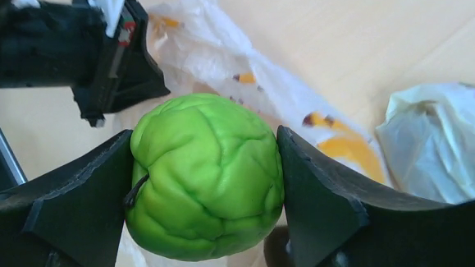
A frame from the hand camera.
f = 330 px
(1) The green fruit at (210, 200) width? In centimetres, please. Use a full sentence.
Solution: The physical width of the green fruit at (210, 200) comes out to 5.8 centimeters.
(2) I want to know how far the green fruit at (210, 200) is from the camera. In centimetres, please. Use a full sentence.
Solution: The range from the camera to the green fruit at (210, 200) is 10.5 centimeters.
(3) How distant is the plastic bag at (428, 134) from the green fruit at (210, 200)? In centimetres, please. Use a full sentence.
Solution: The distance of the green fruit at (210, 200) from the plastic bag at (428, 134) is about 33.8 centimeters.
